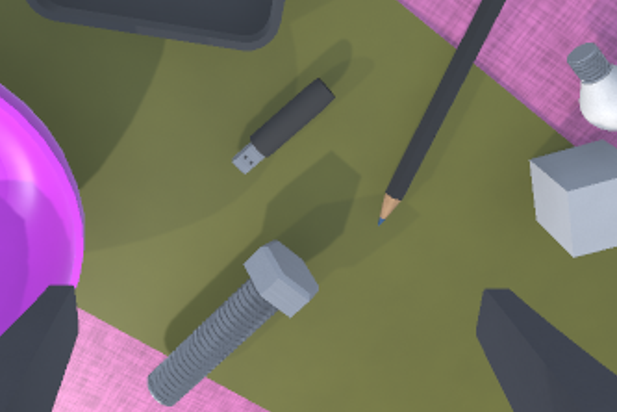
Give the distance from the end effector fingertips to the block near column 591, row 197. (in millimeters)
That's about 161 millimeters.
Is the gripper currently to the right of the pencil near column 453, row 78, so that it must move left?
nope
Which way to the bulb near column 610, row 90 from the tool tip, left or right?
Right for the bulb near column 610, row 90.
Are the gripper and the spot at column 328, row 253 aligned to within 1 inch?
nope
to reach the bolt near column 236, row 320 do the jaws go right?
nope
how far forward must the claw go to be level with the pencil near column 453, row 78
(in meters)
Close to 0.113 meters.
